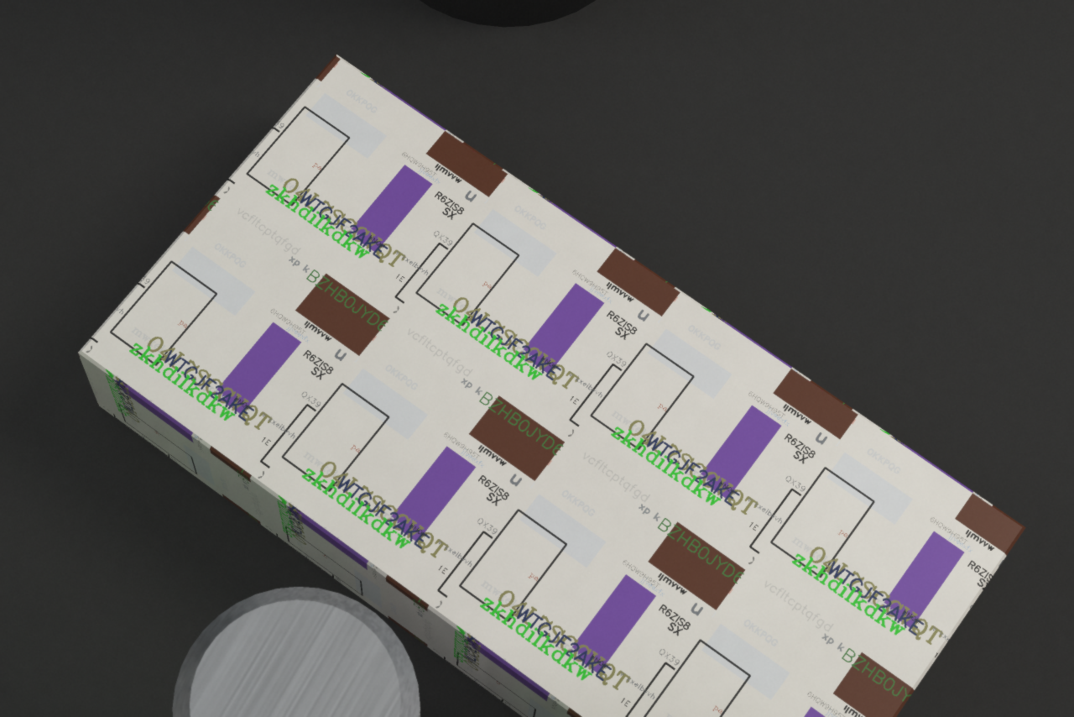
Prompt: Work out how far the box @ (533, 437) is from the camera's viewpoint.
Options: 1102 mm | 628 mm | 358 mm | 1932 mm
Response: 628 mm

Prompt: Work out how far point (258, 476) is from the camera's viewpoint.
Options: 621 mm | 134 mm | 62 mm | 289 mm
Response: 621 mm

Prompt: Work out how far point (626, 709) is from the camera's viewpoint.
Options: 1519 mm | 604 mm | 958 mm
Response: 604 mm

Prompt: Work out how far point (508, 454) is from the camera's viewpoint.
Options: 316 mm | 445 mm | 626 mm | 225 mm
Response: 626 mm

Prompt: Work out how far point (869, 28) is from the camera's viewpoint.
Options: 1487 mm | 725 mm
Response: 725 mm

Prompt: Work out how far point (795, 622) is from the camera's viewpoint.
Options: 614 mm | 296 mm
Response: 614 mm

